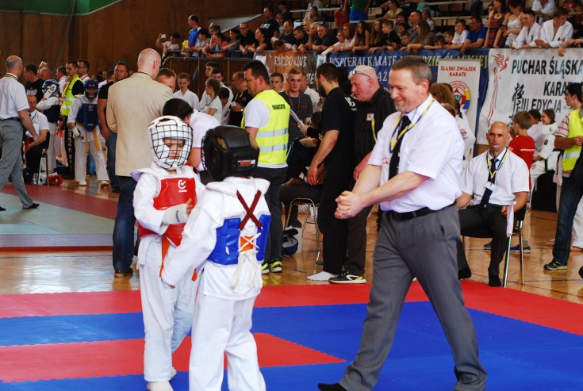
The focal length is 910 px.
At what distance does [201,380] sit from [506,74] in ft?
36.2

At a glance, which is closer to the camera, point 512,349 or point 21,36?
point 512,349

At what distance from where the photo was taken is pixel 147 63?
733cm

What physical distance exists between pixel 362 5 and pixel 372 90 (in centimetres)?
1248

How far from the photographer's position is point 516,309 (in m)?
6.92

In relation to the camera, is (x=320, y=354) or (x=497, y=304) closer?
(x=320, y=354)

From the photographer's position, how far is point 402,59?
4.52m

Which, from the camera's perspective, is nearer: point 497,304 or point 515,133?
point 497,304

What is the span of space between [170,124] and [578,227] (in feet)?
23.1

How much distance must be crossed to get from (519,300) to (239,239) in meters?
4.09

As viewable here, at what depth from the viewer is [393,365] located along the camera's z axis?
5125 mm

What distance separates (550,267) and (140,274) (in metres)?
5.42

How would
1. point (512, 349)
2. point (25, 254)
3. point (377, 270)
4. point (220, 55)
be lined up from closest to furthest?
point (377, 270) < point (512, 349) < point (25, 254) < point (220, 55)

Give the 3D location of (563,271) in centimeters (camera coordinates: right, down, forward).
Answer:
(262, 73, 876)

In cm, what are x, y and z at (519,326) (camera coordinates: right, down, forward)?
(159, 91, 634)

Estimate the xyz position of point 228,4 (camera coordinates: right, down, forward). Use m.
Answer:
(-1.77, -5.34, 25.31)

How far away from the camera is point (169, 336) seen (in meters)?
4.32

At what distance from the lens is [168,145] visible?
173 inches

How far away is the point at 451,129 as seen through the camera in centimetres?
441

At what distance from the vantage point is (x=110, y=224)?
33.7ft

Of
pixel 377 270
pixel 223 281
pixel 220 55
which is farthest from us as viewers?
pixel 220 55

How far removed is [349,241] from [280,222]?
0.70m

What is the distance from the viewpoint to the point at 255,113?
759 centimetres
